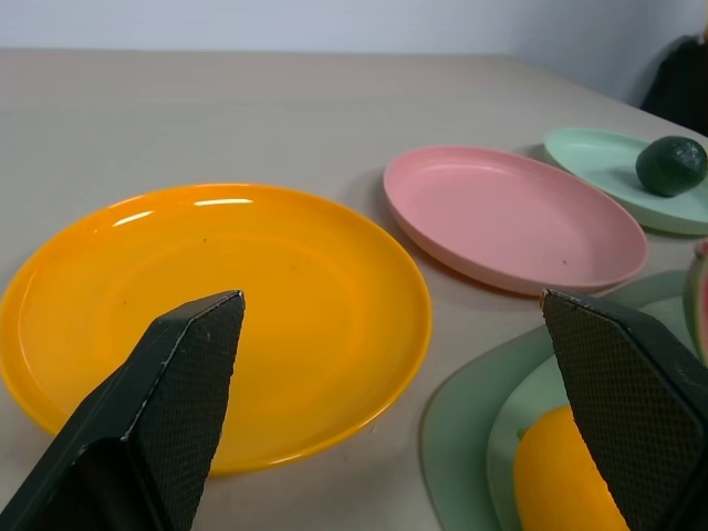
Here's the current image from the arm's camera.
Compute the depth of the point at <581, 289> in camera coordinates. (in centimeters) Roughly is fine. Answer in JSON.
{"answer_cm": 26}
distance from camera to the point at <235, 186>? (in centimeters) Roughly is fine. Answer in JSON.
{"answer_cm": 29}
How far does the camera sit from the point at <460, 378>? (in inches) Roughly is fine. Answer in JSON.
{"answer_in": 8}
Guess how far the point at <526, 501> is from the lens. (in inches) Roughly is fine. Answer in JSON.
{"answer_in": 5}
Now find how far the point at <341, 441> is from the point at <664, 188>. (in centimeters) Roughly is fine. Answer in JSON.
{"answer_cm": 42}
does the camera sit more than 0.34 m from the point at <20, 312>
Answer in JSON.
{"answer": false}
